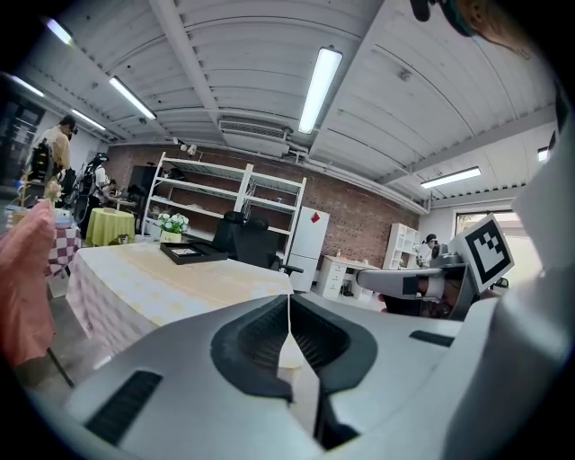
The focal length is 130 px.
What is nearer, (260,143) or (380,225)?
(260,143)

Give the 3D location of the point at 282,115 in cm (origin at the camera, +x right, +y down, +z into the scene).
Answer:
(-7.7, -192.0, 189.0)

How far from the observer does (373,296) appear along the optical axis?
2739 mm

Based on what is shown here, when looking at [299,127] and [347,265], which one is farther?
[347,265]

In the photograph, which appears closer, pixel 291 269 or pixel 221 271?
pixel 221 271

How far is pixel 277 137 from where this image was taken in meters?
2.116

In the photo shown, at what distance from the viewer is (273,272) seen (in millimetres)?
748

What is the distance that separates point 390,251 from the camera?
2882 millimetres

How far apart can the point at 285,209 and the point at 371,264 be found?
254.1 cm

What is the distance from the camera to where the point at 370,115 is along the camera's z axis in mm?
1384

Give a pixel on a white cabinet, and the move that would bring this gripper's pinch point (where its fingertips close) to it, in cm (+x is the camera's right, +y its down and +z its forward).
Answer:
(308, 242), offset (35.9, 17.0, 218.1)

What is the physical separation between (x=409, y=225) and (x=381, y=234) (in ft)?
3.807

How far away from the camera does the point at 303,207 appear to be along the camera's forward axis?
228.2cm

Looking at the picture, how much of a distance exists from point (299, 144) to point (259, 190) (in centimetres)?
131.9

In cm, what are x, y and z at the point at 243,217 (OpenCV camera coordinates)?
(-63.3, -16.2, 188.8)

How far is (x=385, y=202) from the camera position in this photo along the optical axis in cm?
305.5

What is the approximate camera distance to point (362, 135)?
1821mm

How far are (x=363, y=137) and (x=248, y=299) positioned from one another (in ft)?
8.877
